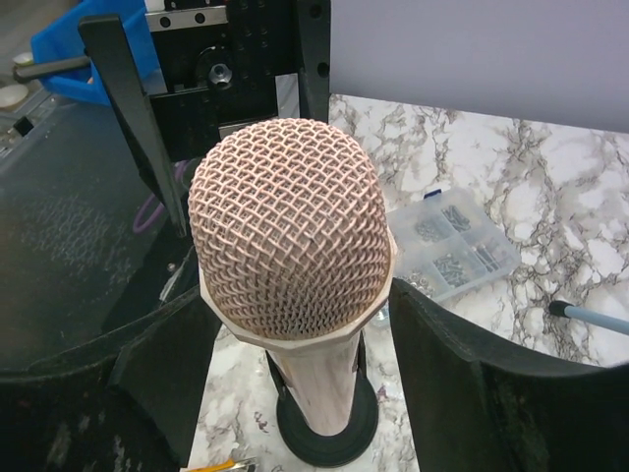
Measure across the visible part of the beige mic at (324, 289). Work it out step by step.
True span ≈ 5.3 cm
Endpoints: (211, 307), (390, 279)
Span in the image = sqrt((390 - 211)^2 + (307 - 279)^2) = 181 px
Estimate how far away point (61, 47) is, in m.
0.768
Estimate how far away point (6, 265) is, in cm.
56.2
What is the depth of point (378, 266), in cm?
10.8
